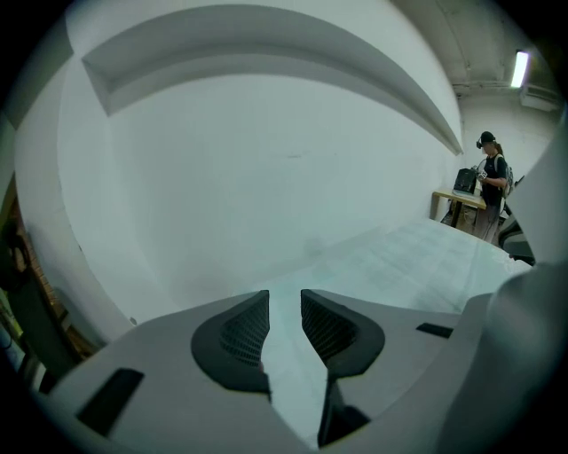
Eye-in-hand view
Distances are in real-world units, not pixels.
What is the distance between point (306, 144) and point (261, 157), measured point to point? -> I get 16.0 cm.
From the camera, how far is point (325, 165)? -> 44.5 cm, roughly.
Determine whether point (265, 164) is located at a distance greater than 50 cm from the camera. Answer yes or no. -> no
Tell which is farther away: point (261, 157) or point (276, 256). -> Probably point (276, 256).
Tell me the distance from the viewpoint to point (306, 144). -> Around 39.7 cm.
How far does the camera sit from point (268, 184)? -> Roughly 39.8 cm from the viewpoint.
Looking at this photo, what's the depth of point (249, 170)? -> Roughly 36.6 cm from the viewpoint.
